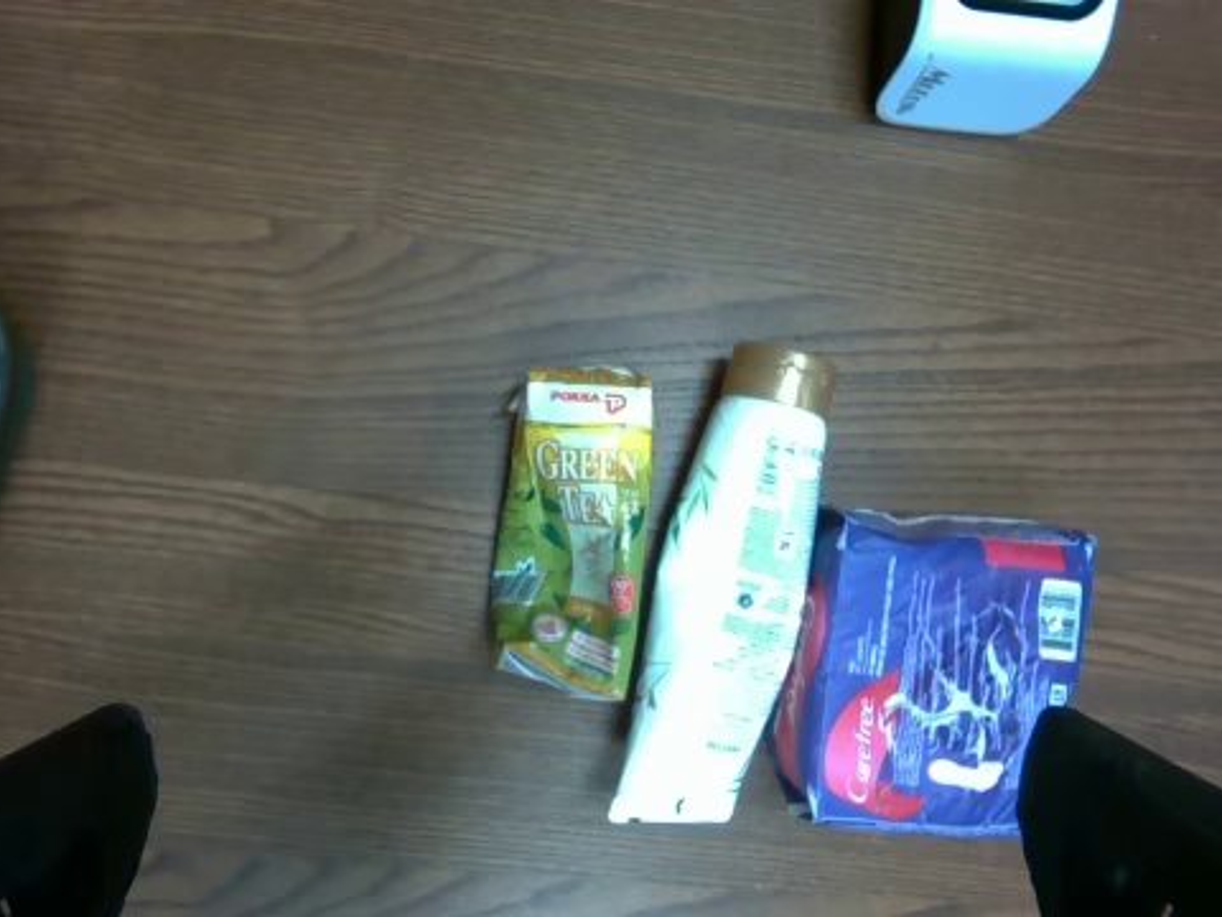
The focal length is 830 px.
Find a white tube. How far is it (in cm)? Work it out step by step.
Position in the image: (731, 576)
Opposite edges: (684, 820), (778, 351)
Apparent size = √((778 − 684)² + (820 − 351)²) = 478 px
Actual size ≈ 20.6 cm
Depth = focal length × actual size / apparent size = 830 × 20.6 / 478 = 35.8 cm
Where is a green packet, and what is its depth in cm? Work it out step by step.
Position in the image: (574, 533)
Opposite edges: (555, 687), (590, 371)
Apparent size = √((590 − 555)² + (687 − 371)²) = 318 px
Actual size ≈ 12.9 cm
Depth = focal length × actual size / apparent size = 830 × 12.9 / 318 = 33.7 cm
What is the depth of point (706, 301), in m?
0.400
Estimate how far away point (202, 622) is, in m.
0.366
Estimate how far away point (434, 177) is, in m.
0.393
